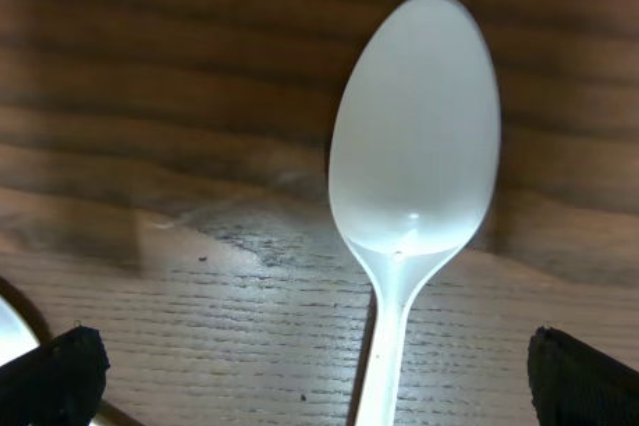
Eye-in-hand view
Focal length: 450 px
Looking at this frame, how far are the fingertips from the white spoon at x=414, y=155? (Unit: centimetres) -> My estimate: 5 centimetres.
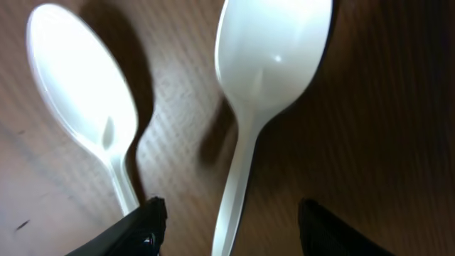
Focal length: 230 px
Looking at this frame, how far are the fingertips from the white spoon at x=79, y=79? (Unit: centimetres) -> My estimate: 8 centimetres.
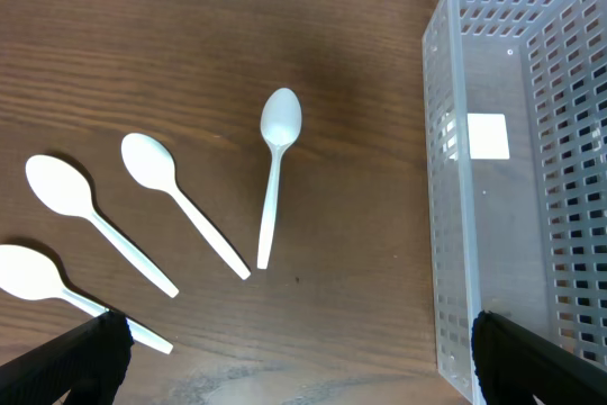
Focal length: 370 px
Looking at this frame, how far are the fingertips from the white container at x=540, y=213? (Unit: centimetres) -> My estimate: 33 centimetres.
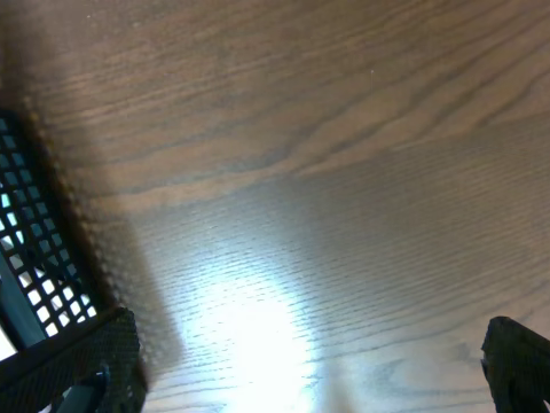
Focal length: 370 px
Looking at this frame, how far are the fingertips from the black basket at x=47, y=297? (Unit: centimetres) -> My estimate: 23 centimetres.
